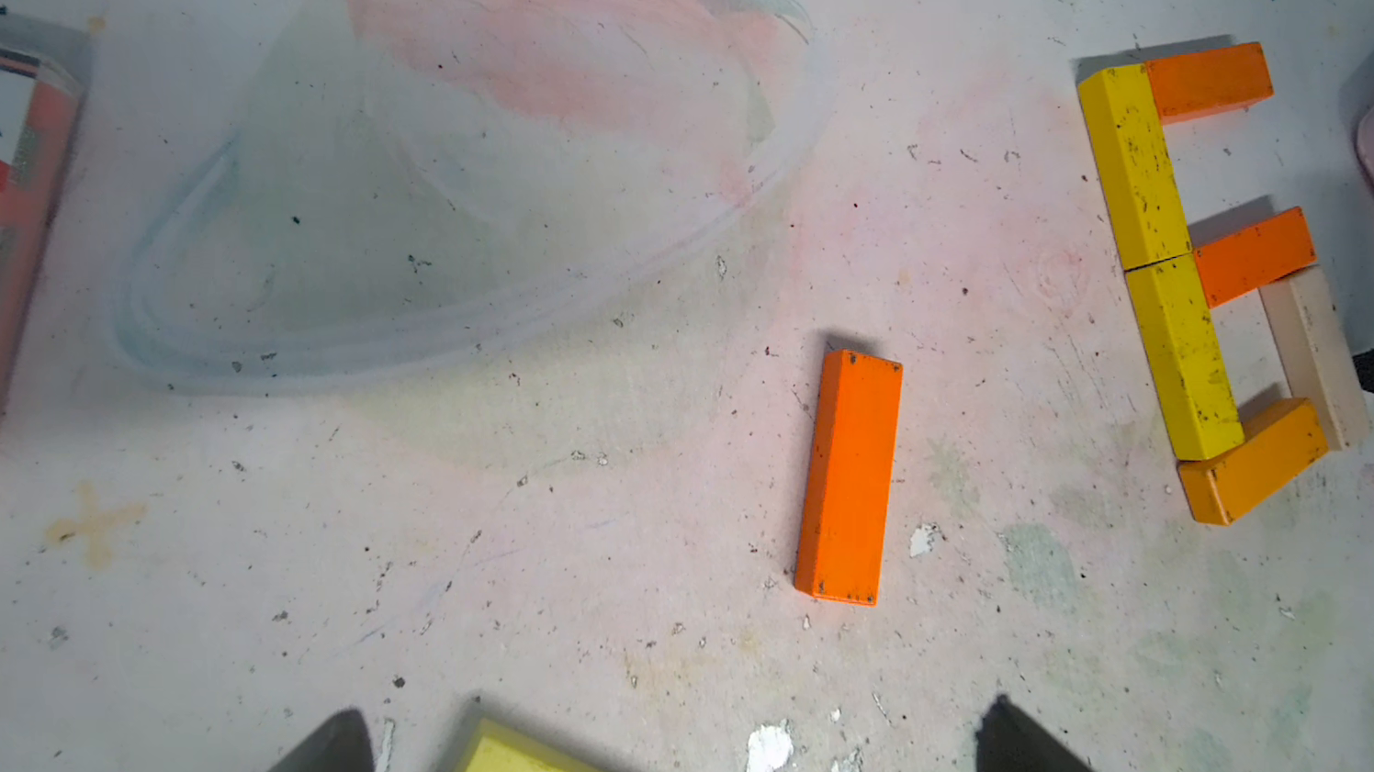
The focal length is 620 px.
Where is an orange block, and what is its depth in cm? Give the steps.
Position in the image: (861, 380)
Endpoints: (809, 471), (890, 482)
Span in the image = √((890 − 809)² + (482 − 471)²) = 82 px
Actual span ≈ 3.1 cm
Distance = focal length × actual span ÷ span in the image = 620 × 3.1 ÷ 82 = 23.4 cm
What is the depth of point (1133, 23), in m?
0.32
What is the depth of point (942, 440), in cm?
26.4
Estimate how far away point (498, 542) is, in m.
0.21
